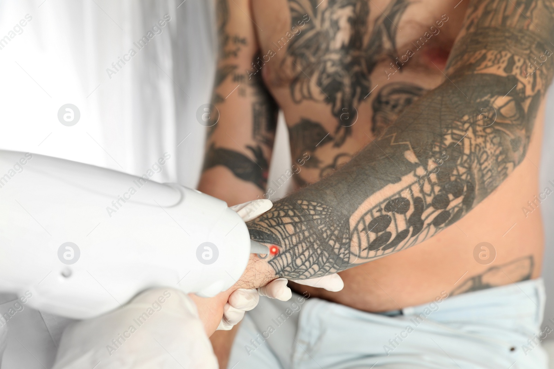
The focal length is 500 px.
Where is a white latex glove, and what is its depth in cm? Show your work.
Location: (273, 286)
Opposite edges: (230, 329), (270, 201)
Span in pixels = √((270 − 230)² + (329 − 201)²) = 134 px
Actual span ≈ 14.0 cm
Distance from the camera = focal length × actual span / span in pixels = 500 × 14.0 / 134 = 52.2 cm
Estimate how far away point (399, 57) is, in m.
0.74
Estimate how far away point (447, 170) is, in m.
0.53
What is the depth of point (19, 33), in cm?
77.5
